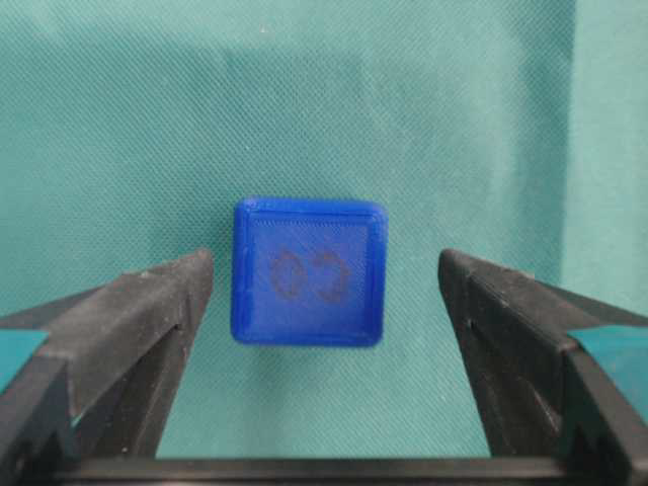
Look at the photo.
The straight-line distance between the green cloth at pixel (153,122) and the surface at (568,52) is 0.133 m.
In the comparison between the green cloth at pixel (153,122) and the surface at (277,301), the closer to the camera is the surface at (277,301).
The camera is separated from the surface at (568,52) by 0.204 m.
